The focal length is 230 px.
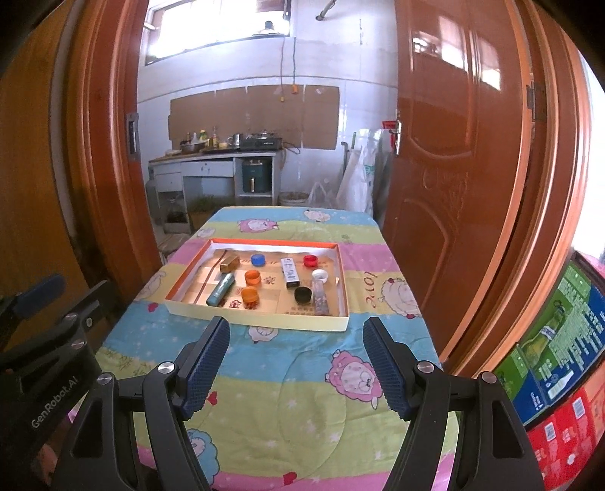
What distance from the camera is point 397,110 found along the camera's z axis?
0.94 meters

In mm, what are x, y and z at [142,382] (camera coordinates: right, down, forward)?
(-55, 44, 61)

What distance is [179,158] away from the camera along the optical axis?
1673 millimetres

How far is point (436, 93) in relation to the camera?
1.884ft

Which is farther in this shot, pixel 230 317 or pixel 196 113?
pixel 196 113

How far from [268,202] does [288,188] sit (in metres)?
0.39

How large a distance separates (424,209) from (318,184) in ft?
2.75

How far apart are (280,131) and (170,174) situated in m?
1.11

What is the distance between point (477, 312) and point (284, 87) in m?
2.29

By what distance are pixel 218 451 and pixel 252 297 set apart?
0.834 feet

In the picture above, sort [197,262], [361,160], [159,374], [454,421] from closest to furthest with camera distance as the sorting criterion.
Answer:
[159,374], [454,421], [197,262], [361,160]

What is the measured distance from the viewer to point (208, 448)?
0.585 feet

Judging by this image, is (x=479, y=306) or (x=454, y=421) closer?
(x=454, y=421)

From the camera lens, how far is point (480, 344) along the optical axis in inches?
18.86

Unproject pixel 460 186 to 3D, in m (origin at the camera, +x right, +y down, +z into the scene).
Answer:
(0.487, -0.219, 0.555)

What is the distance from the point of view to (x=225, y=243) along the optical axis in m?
0.53

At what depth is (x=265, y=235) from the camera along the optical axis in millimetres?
621

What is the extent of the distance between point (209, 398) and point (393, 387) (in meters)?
0.25

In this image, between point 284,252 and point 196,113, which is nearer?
point 284,252

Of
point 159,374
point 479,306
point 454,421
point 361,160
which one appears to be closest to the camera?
point 159,374

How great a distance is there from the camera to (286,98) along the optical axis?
183.9 cm

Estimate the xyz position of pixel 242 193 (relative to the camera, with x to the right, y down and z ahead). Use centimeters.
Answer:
(-48.4, -56.6, 193.0)

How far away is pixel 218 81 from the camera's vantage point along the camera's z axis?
1.75 meters
